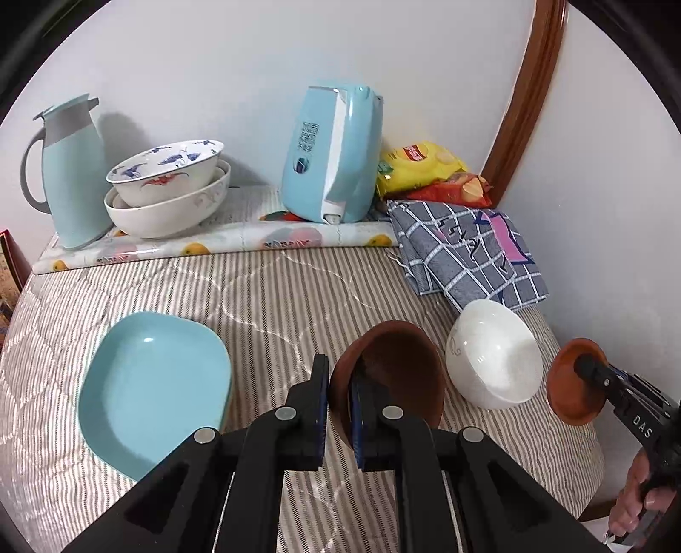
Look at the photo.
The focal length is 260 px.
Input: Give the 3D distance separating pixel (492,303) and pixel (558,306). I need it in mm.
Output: 343 mm.
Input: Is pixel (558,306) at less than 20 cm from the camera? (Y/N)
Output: N.
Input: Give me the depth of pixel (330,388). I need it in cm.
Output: 10 cm.
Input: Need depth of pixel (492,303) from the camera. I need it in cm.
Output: 26 cm.
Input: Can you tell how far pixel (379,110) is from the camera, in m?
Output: 0.28 m.
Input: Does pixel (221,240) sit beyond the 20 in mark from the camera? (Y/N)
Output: N.
